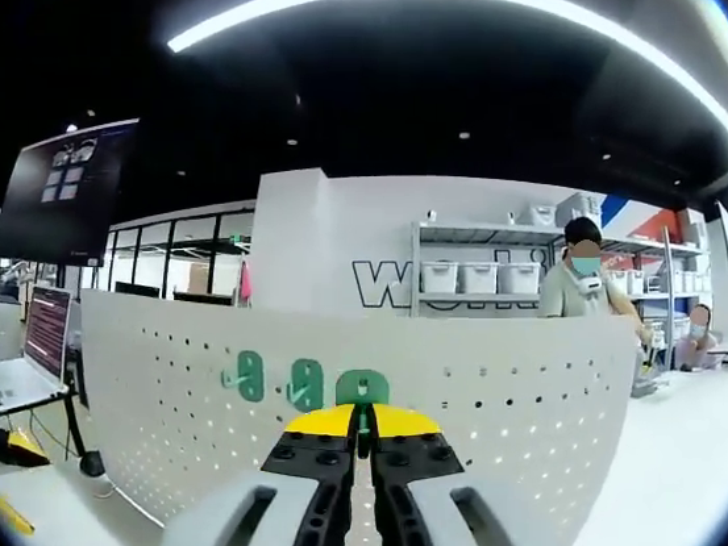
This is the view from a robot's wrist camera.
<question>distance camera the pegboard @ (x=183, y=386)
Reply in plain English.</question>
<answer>Seen from the camera, the pegboard @ (x=183, y=386) lies at a depth of 8.5 in.</answer>
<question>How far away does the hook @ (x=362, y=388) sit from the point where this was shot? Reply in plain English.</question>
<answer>The hook @ (x=362, y=388) appears at a camera distance of 4.9 in.</answer>
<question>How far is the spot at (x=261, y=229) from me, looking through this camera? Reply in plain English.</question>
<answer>The spot at (x=261, y=229) sits 109.9 in from the camera.</answer>
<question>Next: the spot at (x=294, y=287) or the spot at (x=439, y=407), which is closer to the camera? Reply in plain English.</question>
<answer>Out of the spot at (x=294, y=287) and the spot at (x=439, y=407), closest to the camera is the spot at (x=439, y=407).</answer>
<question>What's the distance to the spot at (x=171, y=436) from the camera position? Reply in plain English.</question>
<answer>From where the picture was taken, the spot at (x=171, y=436) is about 8.4 in away.</answer>
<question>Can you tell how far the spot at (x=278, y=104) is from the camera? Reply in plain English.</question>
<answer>The spot at (x=278, y=104) sits 81.7 in from the camera.</answer>
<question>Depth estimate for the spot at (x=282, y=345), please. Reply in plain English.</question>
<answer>The spot at (x=282, y=345) sits 8.0 in from the camera.</answer>
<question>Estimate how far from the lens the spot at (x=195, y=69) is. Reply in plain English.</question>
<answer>Seen from the camera, the spot at (x=195, y=69) lies at a depth of 59.1 in.</answer>
